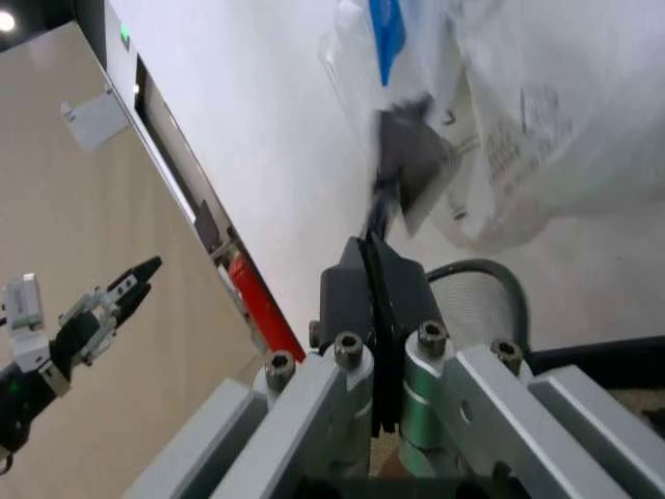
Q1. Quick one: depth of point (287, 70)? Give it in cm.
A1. About 60.5 cm

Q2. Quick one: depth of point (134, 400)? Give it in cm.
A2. About 197.1 cm

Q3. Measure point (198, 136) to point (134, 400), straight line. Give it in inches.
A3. About 62.6 in

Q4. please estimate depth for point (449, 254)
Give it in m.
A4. About 0.539 m

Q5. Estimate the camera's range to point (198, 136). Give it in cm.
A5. About 92.3 cm

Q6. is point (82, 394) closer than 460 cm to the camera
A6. Yes

